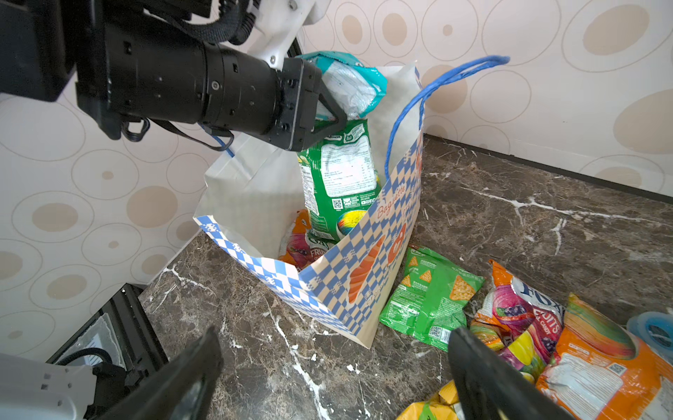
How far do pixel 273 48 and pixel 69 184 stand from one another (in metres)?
0.543

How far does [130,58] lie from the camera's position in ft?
0.413

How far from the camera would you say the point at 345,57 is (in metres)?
0.219

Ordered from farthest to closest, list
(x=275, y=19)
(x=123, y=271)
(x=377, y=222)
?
1. (x=123, y=271)
2. (x=377, y=222)
3. (x=275, y=19)

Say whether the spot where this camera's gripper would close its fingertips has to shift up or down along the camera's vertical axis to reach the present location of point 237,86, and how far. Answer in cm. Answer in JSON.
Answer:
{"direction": "up", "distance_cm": 13.1}

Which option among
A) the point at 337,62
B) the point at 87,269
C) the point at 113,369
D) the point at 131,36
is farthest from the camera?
the point at 87,269

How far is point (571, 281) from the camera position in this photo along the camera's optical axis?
13.83 inches

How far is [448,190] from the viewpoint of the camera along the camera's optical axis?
491mm

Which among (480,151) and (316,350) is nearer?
(316,350)

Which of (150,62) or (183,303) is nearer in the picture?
(150,62)

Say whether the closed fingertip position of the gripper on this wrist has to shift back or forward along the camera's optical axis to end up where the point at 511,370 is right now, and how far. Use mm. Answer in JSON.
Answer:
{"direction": "back", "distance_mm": 25}

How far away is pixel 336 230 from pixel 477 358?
21.8cm

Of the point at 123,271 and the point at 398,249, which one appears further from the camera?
the point at 123,271

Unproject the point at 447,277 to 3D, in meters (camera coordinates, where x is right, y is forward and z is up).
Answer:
(0.170, 0.360, -0.100)

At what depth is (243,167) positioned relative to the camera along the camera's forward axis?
0.319 metres

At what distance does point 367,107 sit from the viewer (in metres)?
0.225

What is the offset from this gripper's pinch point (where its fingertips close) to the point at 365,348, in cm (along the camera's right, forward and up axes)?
(4.8, 28.2, -16.1)

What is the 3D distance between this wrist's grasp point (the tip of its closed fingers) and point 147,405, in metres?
0.058

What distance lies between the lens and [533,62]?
1.291 ft

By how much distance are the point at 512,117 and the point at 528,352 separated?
1.320 feet

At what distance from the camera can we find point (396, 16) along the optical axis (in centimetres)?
47.5

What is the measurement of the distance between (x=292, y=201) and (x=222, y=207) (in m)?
0.132

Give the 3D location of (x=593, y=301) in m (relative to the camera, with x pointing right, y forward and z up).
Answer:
(0.364, 0.332, -0.125)

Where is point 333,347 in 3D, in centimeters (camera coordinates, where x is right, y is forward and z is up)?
(-0.5, 39.0, -21.8)

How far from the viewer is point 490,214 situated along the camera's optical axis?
440 mm

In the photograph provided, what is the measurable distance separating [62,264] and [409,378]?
0.706 metres

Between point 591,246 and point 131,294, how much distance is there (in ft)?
3.072
